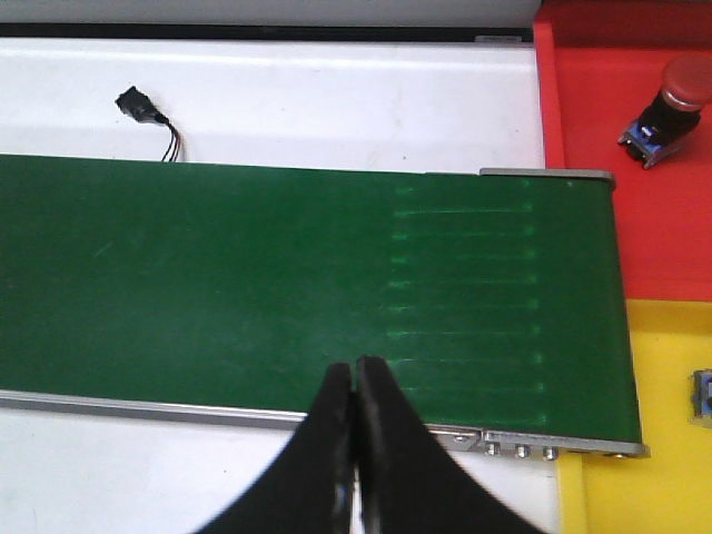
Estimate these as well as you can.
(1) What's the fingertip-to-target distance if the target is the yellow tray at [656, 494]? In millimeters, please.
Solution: roughly 272 millimetres
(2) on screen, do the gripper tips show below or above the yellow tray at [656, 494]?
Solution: above
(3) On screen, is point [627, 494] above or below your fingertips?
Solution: below
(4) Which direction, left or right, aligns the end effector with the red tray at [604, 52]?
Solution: right
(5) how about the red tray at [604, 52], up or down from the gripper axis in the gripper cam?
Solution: up
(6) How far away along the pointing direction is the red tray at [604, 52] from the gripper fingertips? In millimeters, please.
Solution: roughly 369 millimetres
